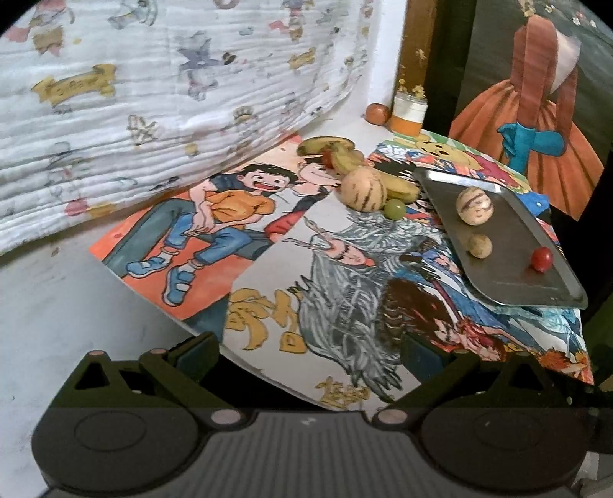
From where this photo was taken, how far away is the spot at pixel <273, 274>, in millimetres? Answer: 225 millimetres
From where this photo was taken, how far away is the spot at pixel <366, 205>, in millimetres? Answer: 307 millimetres
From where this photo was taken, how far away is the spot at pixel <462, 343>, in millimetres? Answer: 191 millimetres
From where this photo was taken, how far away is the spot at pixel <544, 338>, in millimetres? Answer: 202 millimetres
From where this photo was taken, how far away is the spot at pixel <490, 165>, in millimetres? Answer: 570 millimetres
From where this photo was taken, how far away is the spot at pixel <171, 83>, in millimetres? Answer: 199 millimetres
